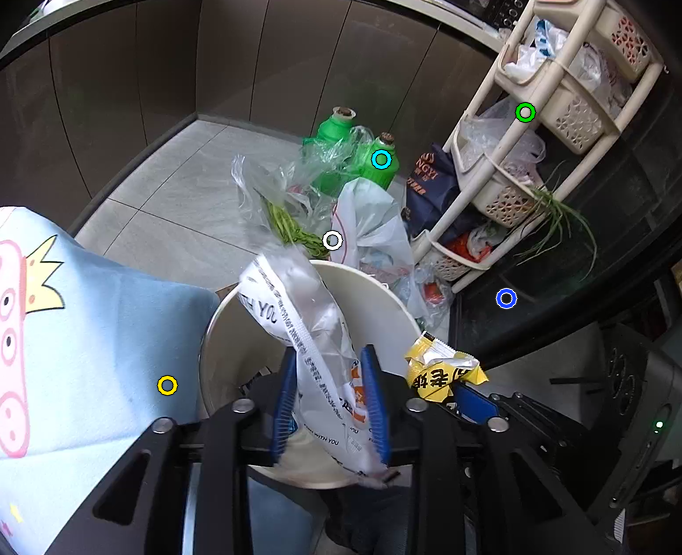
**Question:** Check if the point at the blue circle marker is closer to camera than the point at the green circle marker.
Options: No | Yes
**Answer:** No

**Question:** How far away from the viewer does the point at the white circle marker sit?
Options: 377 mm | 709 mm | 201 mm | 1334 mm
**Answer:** 709 mm

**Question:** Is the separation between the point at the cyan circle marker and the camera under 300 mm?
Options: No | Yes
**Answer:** No

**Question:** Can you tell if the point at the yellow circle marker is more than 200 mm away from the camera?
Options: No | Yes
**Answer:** No

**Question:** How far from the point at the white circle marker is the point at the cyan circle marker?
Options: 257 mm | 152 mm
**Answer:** 257 mm

